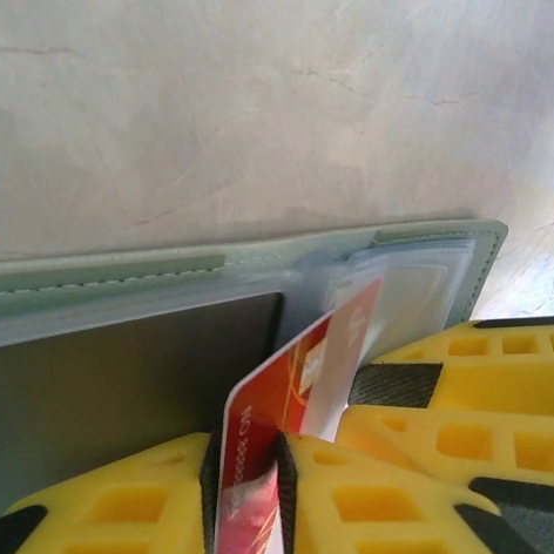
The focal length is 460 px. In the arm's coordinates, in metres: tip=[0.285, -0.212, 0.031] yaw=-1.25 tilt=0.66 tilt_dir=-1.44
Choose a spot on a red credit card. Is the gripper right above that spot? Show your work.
Red credit card: at (267, 404)
Where the gripper would land: (249, 457)
Offset right in the image ~ 0.002 m
Offset up in the image ~ 0.017 m
Image right, in the arm's axes = (cos(yaw), sin(yaw)) = (cos(-1.25), sin(-1.25)) = (0.315, -0.949)
Image up, in the arm's axes = (-sin(yaw), cos(yaw)) = (0.949, 0.315)
Move = offset right * image right + offset up * image up = 0.002 * (0.315, -0.949) + 0.017 * (0.949, 0.315) = (0.017, 0.003) m
Goal = tip + move = (0.285, -0.212) + (0.017, 0.003) = (0.302, -0.209) m
Length of the move = sqrt(0.017**2 + 0.003**2) = 0.017 m
Lined up (within 0.02 m)? 0.017 < 0.02, so yes
